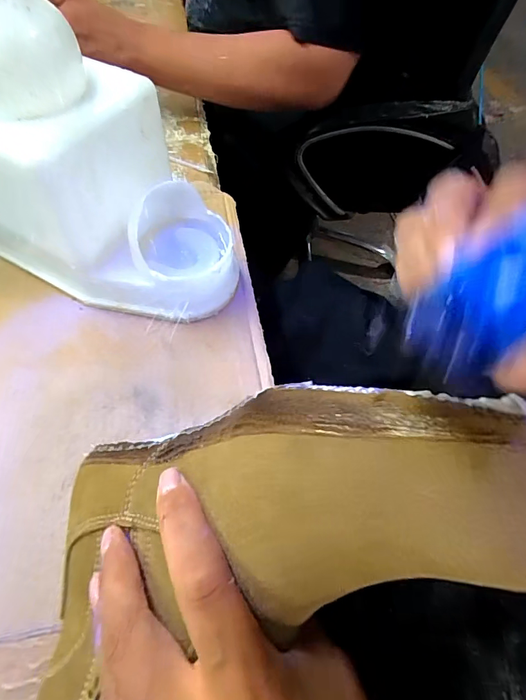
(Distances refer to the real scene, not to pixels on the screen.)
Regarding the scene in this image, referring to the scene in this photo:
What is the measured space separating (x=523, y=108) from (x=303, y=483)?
2344 mm

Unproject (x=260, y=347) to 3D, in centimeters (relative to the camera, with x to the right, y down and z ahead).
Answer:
(-0.2, -0.8, 36.3)

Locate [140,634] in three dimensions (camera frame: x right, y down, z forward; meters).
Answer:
(-0.043, 0.096, 0.170)

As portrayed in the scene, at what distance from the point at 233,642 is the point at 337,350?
0.386 metres

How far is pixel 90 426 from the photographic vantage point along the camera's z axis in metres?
0.333

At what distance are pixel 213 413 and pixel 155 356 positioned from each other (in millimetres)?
72

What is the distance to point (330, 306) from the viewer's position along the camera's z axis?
542 mm

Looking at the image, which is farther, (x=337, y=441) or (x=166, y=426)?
(x=166, y=426)

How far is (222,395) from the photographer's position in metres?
0.343

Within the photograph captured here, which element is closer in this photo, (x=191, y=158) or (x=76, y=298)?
(x=76, y=298)

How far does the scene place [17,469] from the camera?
1.038 feet

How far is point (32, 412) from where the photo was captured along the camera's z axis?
1.085ft

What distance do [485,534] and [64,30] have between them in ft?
1.172

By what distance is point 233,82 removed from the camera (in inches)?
17.94

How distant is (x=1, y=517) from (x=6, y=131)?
0.261 meters

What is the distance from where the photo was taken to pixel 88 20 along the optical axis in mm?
383

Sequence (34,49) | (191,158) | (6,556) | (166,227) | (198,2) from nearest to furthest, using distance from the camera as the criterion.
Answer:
(34,49) → (6,556) → (166,227) → (191,158) → (198,2)

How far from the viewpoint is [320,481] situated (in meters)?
0.137

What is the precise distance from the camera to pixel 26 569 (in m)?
0.294

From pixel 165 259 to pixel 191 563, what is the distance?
264 millimetres

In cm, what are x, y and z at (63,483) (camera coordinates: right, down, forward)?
(-14.0, 8.7, 31.6)

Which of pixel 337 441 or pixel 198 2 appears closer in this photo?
pixel 337 441

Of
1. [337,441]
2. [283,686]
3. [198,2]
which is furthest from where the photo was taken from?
[198,2]
